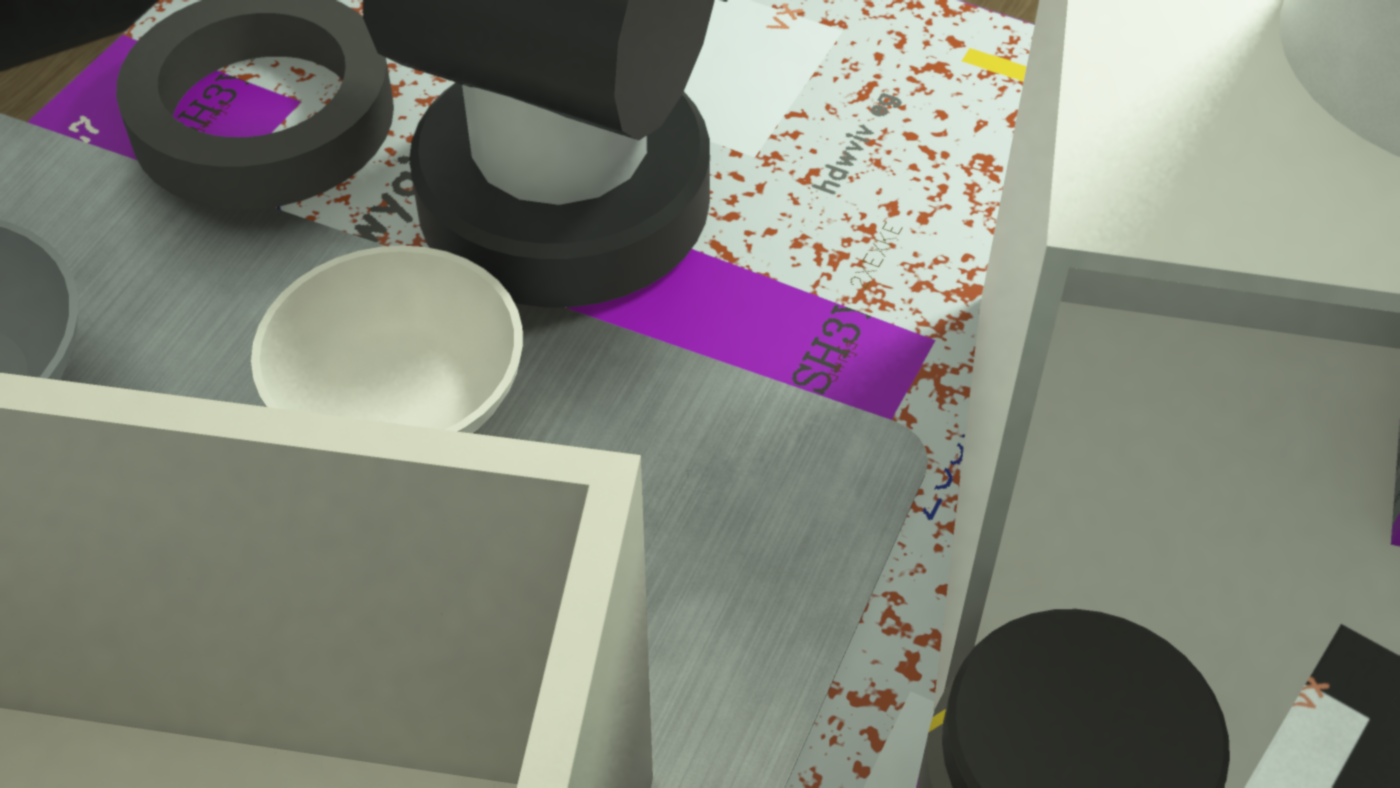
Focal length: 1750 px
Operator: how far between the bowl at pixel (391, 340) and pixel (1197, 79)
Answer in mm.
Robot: ~346 mm
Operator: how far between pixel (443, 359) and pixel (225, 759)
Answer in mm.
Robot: ~170 mm
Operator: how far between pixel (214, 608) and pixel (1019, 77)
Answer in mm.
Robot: ~430 mm
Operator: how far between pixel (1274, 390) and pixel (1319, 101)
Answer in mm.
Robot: ~264 mm
